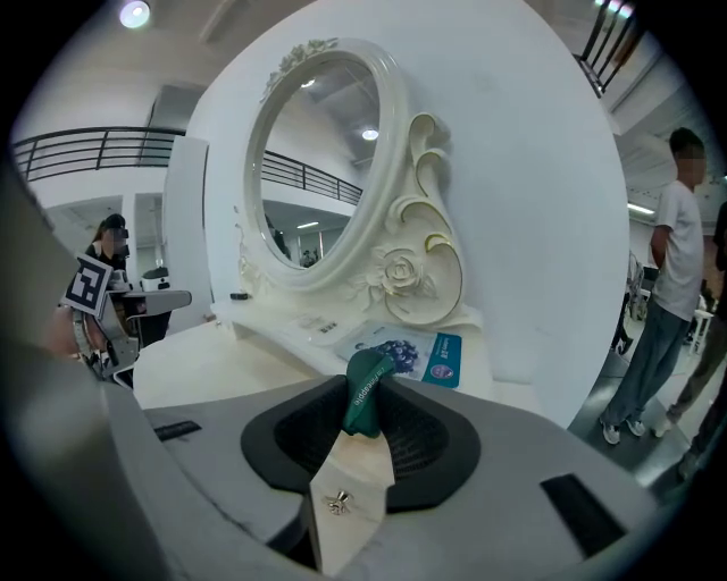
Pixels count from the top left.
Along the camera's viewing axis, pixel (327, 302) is 337 mm out.
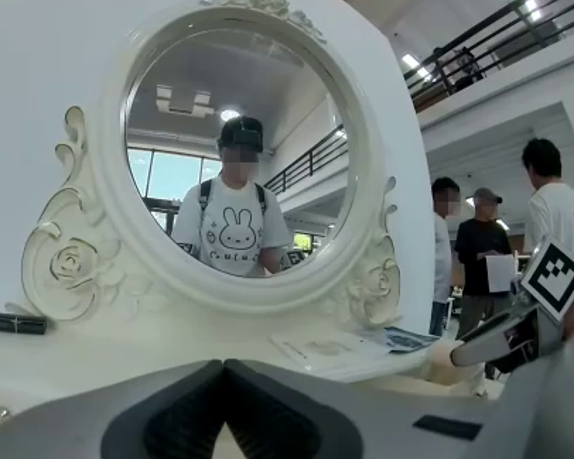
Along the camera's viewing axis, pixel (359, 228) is 392 mm out.
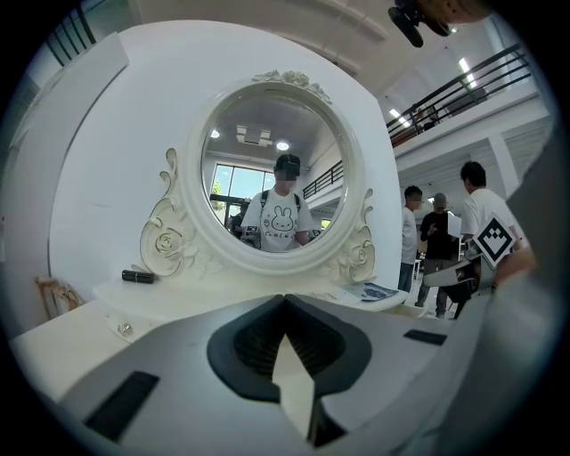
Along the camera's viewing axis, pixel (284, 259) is 304 mm out.
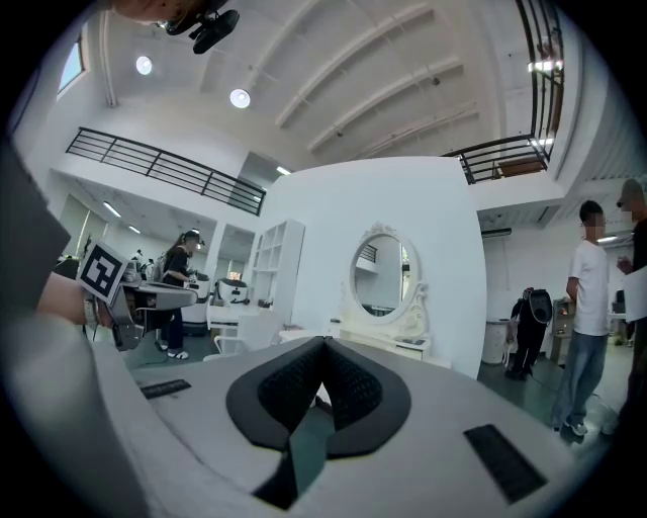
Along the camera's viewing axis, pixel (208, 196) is 2964 mm out.
